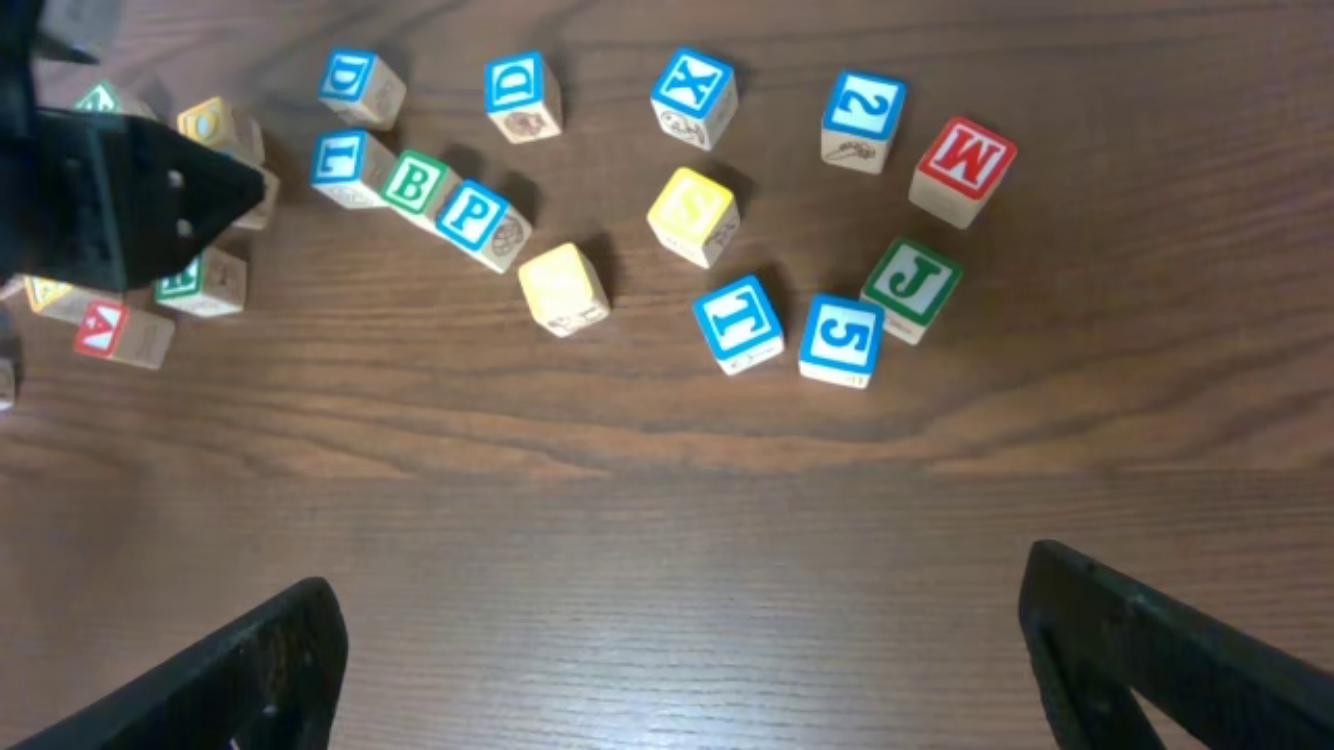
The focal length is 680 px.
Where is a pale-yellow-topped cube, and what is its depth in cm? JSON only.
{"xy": [557, 278], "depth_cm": 31.1}
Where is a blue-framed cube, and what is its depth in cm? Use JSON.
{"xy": [734, 311], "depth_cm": 28.9}
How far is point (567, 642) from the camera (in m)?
0.306
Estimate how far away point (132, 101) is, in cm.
41.4
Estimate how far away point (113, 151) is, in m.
0.246
